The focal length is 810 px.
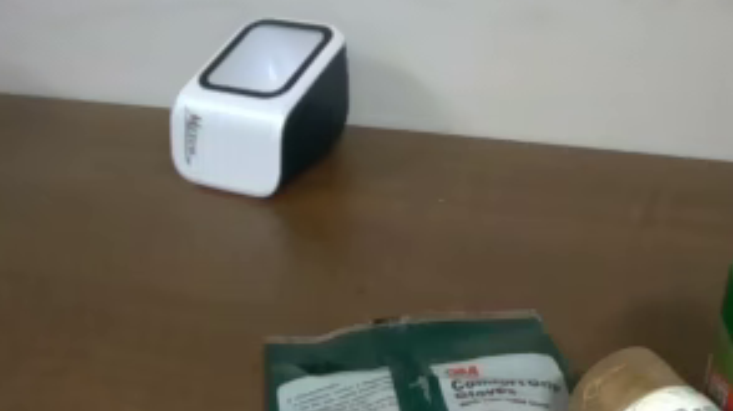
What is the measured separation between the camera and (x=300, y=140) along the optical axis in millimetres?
561

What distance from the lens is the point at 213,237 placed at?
0.512m

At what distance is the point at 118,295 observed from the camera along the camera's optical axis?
0.459m

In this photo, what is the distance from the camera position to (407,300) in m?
0.440

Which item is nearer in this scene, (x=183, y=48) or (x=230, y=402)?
(x=230, y=402)

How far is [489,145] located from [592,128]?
0.261 ft

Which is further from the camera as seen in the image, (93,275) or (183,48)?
(183,48)

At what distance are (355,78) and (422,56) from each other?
0.060 meters

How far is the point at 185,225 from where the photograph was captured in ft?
1.729

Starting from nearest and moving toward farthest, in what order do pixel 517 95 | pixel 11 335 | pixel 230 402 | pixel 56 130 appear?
pixel 230 402 → pixel 11 335 → pixel 517 95 → pixel 56 130

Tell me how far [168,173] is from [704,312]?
37.8cm

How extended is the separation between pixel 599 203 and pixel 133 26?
41.1cm

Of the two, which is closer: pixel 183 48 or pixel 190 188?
pixel 190 188

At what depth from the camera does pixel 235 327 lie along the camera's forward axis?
1.400 ft

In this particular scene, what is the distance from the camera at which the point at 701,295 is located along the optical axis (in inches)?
16.98

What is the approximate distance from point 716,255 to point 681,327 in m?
0.084

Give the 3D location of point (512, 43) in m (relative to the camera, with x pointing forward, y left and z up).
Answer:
(0.599, -0.110, 0.121)

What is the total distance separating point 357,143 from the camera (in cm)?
63.4

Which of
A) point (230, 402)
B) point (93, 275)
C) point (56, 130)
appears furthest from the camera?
point (56, 130)

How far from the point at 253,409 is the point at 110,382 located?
0.074 metres

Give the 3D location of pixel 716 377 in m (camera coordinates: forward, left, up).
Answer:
(0.307, -0.139, -0.068)

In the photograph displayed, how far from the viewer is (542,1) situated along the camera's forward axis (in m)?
0.578

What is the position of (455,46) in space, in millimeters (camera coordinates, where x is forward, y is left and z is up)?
(614, -69, 121)
